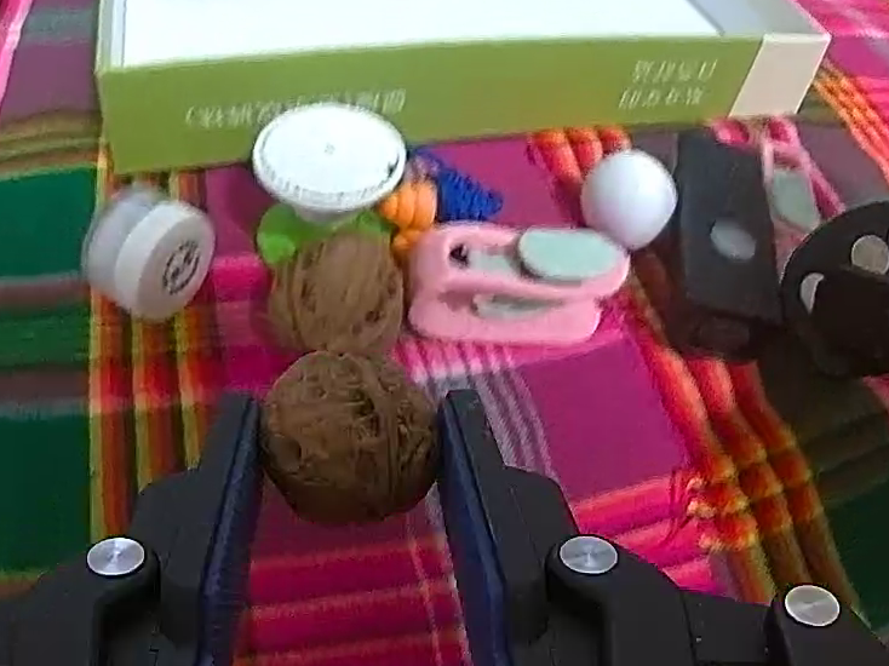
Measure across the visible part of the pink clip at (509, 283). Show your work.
Actual size ≈ 4.7 cm
Edges: (411, 279), (618, 289)
Size in the image = √((618 − 411)² + (289 − 279)²) = 207 px
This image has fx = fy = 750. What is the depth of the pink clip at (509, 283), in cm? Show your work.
Distance from the camera = focal length × actual size ÷ size in the image = 750 × 4.7 ÷ 207 = 17.0 cm
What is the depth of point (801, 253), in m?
0.155
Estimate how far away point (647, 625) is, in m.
0.065
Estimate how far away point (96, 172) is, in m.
0.202
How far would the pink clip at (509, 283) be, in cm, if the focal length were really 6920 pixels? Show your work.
Distance from the camera = focal length × actual size ÷ size in the image = 6920 × 4.7 ÷ 207 = 157.1 cm
